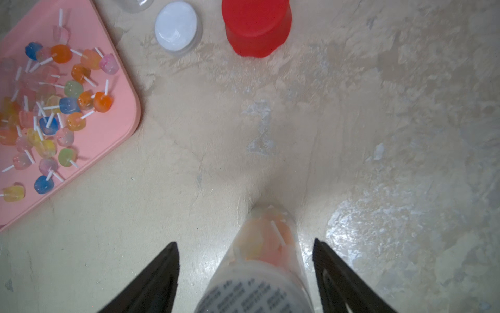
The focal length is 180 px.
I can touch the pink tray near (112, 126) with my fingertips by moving 6.9 inches left, 0.7 inches up and 6.0 inches forward.
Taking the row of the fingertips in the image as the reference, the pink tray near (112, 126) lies above it.
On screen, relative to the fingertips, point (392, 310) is lower.
